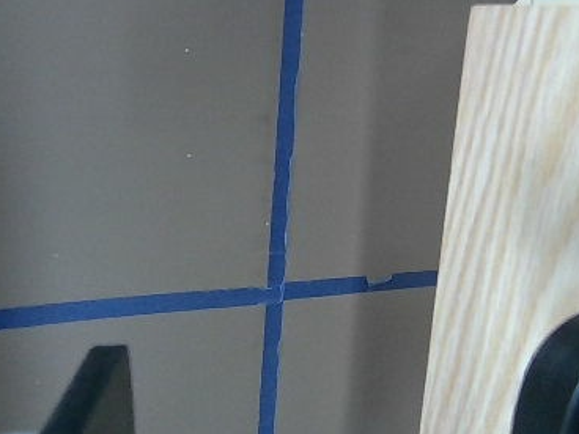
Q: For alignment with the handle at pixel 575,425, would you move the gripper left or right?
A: right
